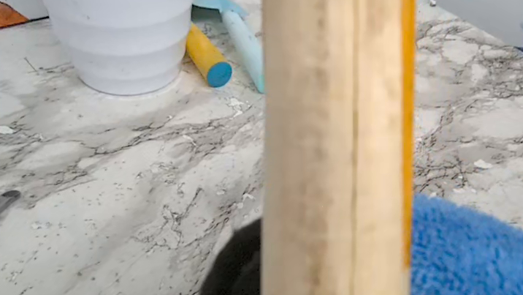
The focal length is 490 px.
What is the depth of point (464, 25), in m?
0.618
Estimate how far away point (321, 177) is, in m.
0.056
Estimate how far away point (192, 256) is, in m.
0.317
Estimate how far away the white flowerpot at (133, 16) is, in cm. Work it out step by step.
Actual size ≈ 10.3 cm
Edge pixels: (50, 18), (189, 15)
Apparent size = √((189 − 50)² + (18 − 15)²) = 139 px
Depth = focal length × actual size ÷ apparent size = 490 × 10.3 ÷ 139 = 36.3 cm
